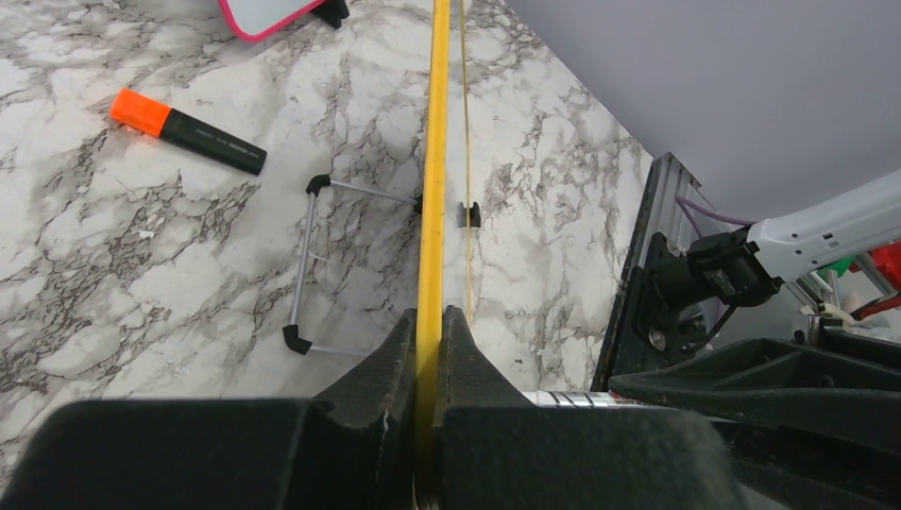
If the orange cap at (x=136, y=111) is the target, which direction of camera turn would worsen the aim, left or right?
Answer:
right
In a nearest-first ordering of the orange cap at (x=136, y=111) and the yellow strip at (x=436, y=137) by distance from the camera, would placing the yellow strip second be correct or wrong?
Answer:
wrong
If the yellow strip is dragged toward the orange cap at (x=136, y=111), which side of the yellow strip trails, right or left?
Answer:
right
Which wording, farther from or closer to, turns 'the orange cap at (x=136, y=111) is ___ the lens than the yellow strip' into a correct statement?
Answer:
farther from
